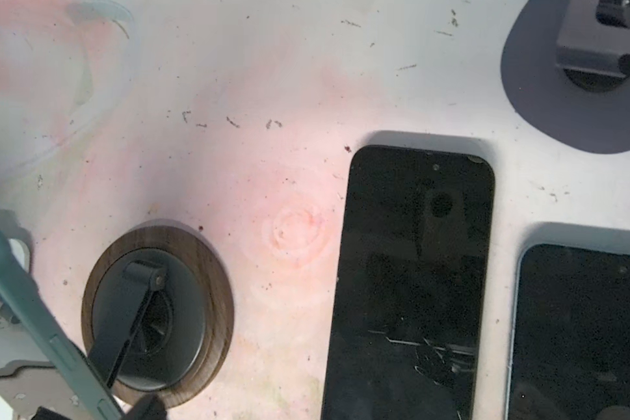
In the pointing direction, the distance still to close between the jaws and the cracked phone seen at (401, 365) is 8.9 centimeters.
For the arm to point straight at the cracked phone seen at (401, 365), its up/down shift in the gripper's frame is 9.3 centimeters down.
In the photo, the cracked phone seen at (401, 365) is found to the right of the gripper.
